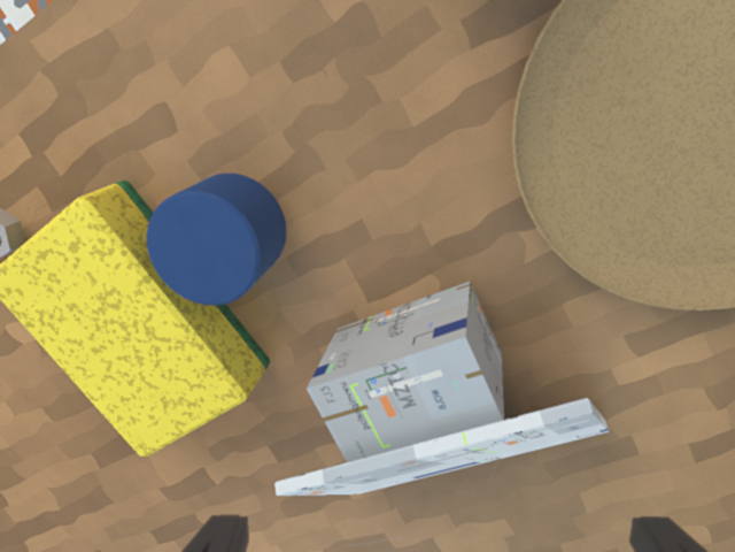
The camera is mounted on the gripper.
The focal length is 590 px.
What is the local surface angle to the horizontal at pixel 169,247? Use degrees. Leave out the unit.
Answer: 0
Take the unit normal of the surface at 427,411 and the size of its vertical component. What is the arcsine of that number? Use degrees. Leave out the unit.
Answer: 90
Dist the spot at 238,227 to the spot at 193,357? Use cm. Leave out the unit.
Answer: 6.3
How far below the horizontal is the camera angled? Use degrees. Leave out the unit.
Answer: 66
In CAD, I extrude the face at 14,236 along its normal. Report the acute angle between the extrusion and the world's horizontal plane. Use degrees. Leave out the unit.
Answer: 0
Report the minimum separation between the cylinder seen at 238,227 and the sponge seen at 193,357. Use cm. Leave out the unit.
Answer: 0.5
